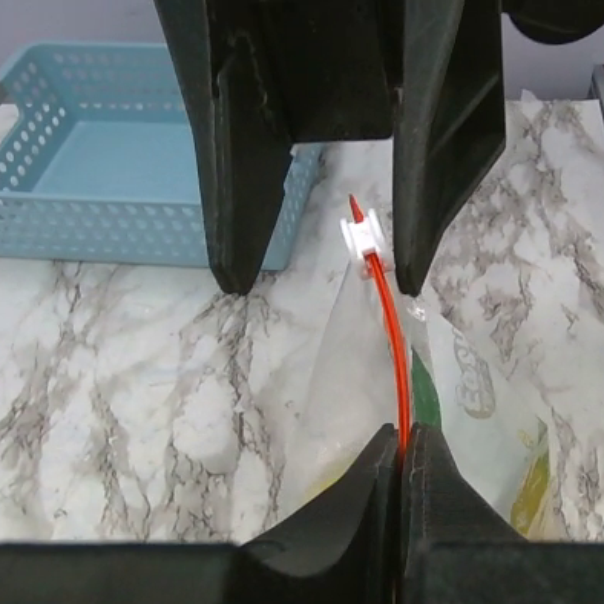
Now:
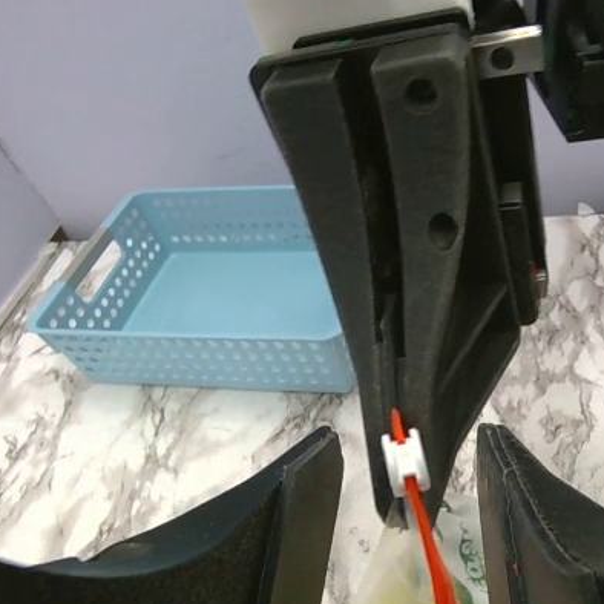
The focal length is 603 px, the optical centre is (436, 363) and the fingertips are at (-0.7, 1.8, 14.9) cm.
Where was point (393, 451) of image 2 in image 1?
[350, 231]
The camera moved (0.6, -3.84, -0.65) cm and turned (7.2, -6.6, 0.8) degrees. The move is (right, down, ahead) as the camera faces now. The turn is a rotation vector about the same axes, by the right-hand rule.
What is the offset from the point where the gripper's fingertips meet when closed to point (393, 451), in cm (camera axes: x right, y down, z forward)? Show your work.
Same point in image 1: (350, 231)
Lens distortion: small
Without the rotation = (350, 231) rotated by (-7.2, 6.6, -0.8) degrees = (420, 310)
Shift in y = 310 - 451 = -141 px
Pixels from centre = 310 - 363 = -53 px
Depth = (focal length * move down - pixels from centre * move ahead) / shift = (603 * (-3.84) - (-53) * (-0.65)) / (-141) = (-2315.52 - 34.45) / (-141) = -2349.97 / (-141) = 16.7 cm
Right of the camera = (x - centre x) * depth / focal length = (393 - 436) * 16.7 / 603 = -1.2 cm
Down from the camera = (y - centre y) * depth / focal length = (451 - 363) * 16.7 / 603 = 2.4 cm
From the fingertips = (right, down, depth) - fingertips = (-1.2, 2.4, 16.7) - (-0.7, 1.8, 14.9) = (-0.5, 0.6, 1.8) cm
Between the fingers? maybe
